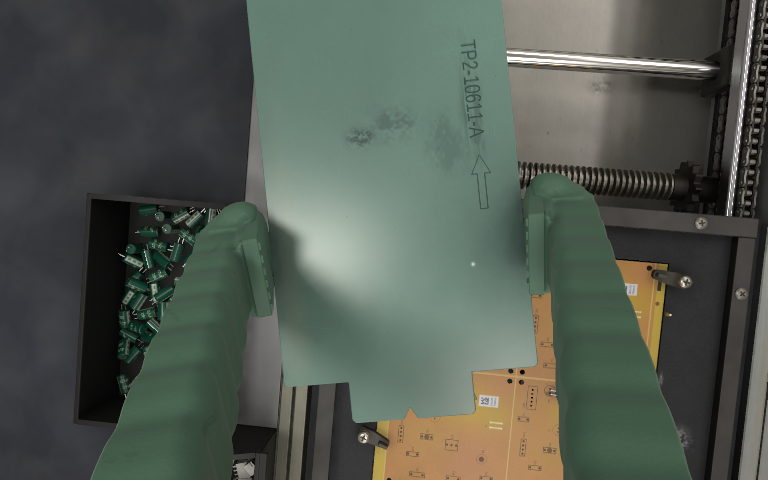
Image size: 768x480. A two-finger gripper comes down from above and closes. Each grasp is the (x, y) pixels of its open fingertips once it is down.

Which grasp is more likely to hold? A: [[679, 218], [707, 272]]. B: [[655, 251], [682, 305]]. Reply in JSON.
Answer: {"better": "B", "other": "misses"}

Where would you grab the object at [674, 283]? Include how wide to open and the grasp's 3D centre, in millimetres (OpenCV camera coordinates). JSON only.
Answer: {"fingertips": [[664, 303], [672, 253]], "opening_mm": 31, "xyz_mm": [172, 23, 322]}

